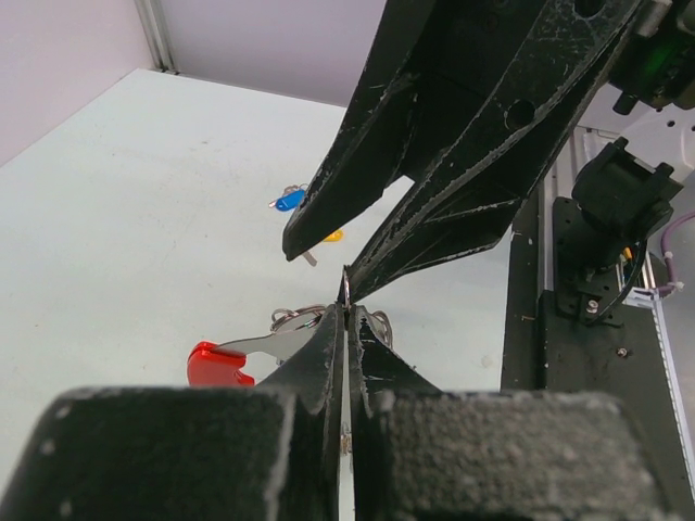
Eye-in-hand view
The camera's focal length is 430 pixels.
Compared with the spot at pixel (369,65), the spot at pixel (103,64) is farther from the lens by 57.0 cm.
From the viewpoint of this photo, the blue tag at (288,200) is 56.6 cm away.
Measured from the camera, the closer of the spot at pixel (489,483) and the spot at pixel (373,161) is the spot at pixel (489,483).
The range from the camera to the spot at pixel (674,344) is 44.7 cm.
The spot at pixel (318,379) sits 8.4 cm from the camera.
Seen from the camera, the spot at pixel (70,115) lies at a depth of 67.9 cm.
